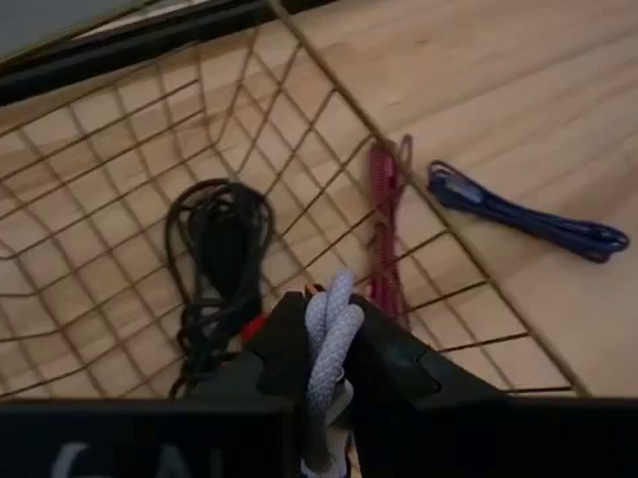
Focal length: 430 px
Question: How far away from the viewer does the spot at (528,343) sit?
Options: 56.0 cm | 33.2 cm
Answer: 33.2 cm

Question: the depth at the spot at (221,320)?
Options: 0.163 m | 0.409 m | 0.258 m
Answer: 0.258 m

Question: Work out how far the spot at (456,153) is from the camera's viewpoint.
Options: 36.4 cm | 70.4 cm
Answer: 36.4 cm

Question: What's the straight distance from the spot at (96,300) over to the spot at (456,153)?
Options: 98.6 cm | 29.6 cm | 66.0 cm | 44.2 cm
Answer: 29.6 cm

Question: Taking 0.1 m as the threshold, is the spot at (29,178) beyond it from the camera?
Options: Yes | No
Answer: Yes

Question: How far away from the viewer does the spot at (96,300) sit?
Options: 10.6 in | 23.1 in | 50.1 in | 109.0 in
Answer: 10.6 in

